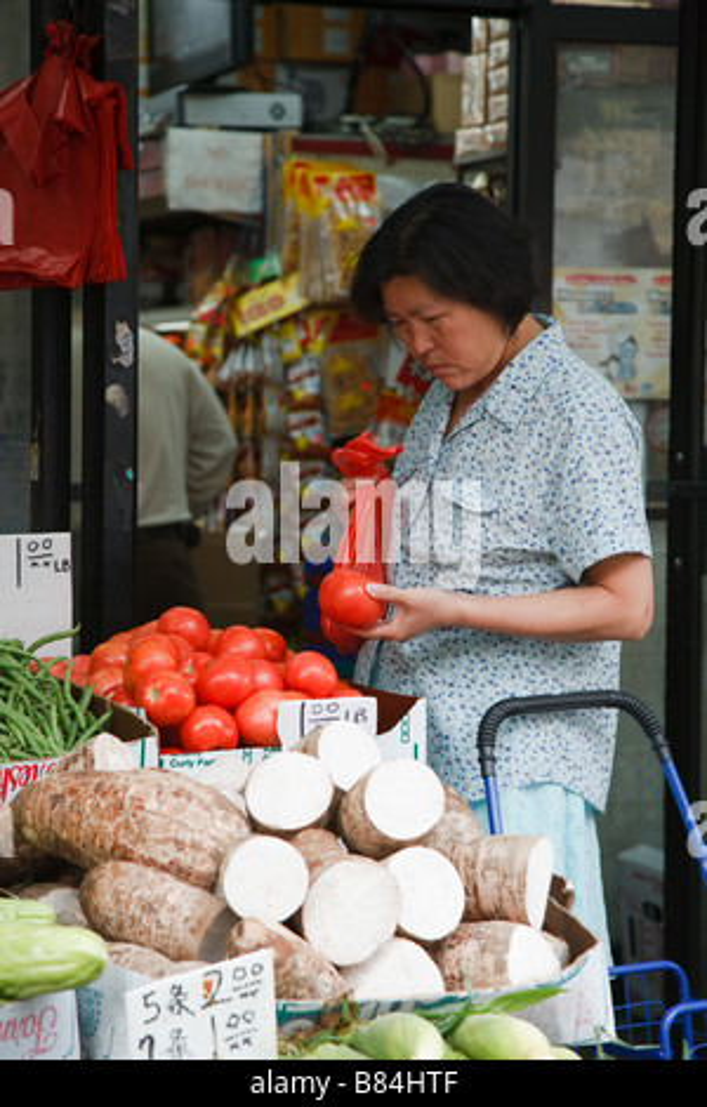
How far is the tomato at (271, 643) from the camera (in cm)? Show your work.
Endpoints: (265, 627), (278, 663)
Real size ≈ 7.8 cm
Size in pixels = √((278 − 265)² + (663 − 627)²) = 38 px
Focal length ≈ 1570 px
Distance = focal length × real size / size in pixels = 1570 × 7.8 / 38 = 322.3 cm
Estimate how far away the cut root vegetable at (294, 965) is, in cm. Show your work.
Endpoints: (237, 921), (330, 1002)
Real size ≈ 14.5 cm
Size in pixels = √((330 − 237)² + (1002 − 921)²) = 123 px
Distance = focal length × real size / size in pixels = 1570 × 14.5 / 123 = 185.1 cm
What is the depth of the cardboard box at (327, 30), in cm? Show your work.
Endpoints: (280, 32), (361, 32)
Real size ≈ 36.8 cm
Size in pixels = 361 − 280 = 81 px
Distance = focal length × real size / size in pixels = 1570 × 36.8 / 81 = 713.3 cm
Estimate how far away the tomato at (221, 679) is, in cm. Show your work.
Endpoints: (196, 682), (254, 682)
Real size ≈ 10.9 cm
Size in pixels = 254 − 196 = 58 px
Distance = focal length × real size / size in pixels = 1570 × 10.9 / 58 = 295.1 cm
